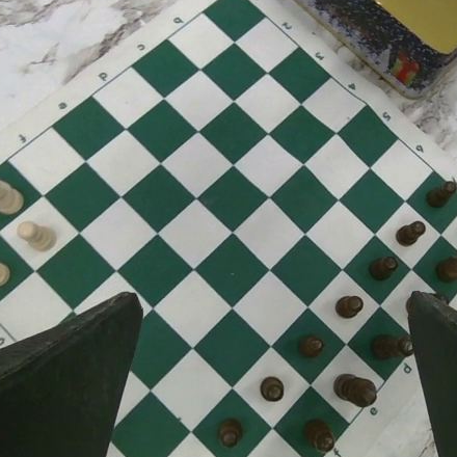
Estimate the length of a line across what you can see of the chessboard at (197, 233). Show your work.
True size: about 33.3 cm
Opposite edges: (61, 89), (382, 429)
Apparent size = sqrt((382 - 61)^2 + (429 - 89)^2) = 468 px
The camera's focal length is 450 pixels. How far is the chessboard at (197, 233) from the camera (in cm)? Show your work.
Depth = focal length * true size / apparent size = 450 * 33.3 / 468 = 32.0 cm
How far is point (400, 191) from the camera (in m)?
0.345
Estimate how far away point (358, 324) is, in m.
0.317
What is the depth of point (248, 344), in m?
0.304
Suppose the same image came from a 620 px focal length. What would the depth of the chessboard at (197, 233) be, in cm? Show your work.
Depth = focal length * true size / apparent size = 620 * 33.3 / 468 = 44.1 cm
